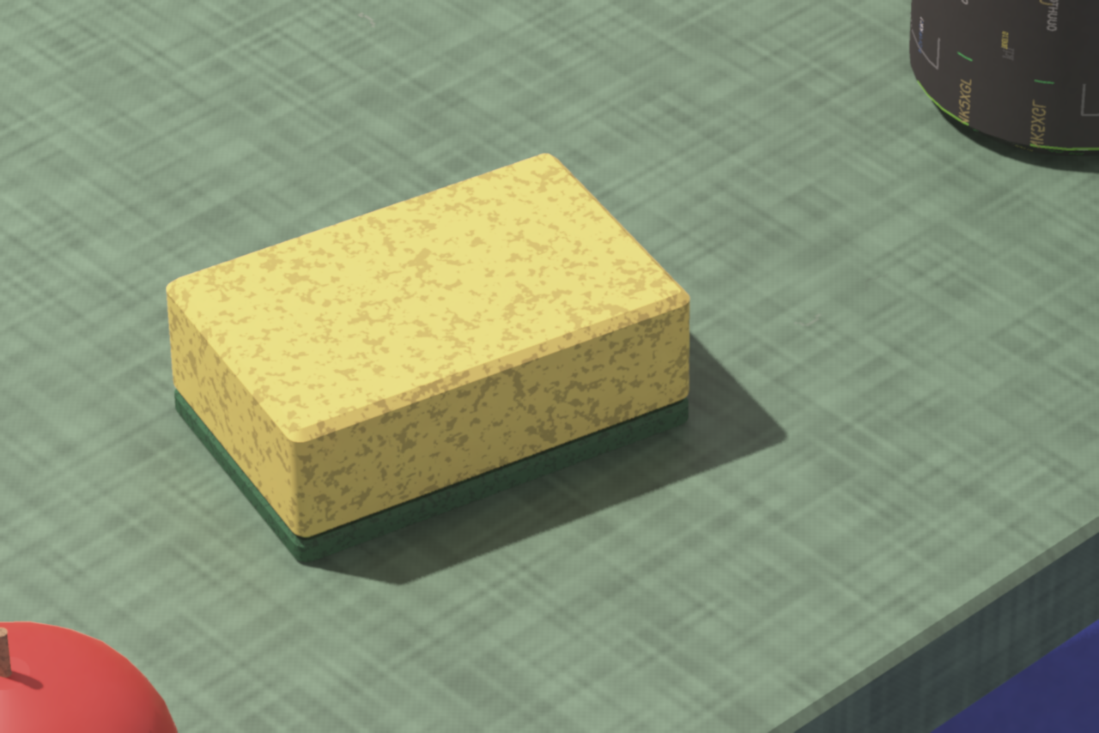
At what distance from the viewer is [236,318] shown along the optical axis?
1.009 m

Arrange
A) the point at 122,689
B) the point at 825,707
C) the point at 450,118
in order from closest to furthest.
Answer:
the point at 122,689, the point at 825,707, the point at 450,118

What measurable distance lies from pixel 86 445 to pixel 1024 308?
210 mm

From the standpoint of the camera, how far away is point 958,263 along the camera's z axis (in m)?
1.079

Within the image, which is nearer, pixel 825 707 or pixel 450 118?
pixel 825 707

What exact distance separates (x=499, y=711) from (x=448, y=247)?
0.373 ft

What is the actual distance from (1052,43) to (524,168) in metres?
0.128

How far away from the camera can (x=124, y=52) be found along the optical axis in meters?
1.147

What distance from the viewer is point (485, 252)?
1026 millimetres

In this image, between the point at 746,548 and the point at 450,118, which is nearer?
the point at 746,548

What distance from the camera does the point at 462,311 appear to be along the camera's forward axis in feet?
3.314

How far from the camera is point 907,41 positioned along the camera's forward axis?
3.765 feet

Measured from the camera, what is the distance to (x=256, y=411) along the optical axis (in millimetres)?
993

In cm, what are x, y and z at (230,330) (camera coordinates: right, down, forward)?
(-6.7, -0.7, 100.6)

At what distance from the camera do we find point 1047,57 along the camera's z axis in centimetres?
108.8

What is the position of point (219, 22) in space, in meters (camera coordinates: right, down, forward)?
(-0.079, -0.083, 1.156)

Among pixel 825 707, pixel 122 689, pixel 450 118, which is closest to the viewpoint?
pixel 122 689

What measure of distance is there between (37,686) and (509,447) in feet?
0.517

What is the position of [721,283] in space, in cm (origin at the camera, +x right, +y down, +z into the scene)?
(3.8, -1.8, 107.5)

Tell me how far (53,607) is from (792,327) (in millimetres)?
181

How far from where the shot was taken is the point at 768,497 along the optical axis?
1.017m

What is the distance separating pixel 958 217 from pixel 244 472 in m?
0.184
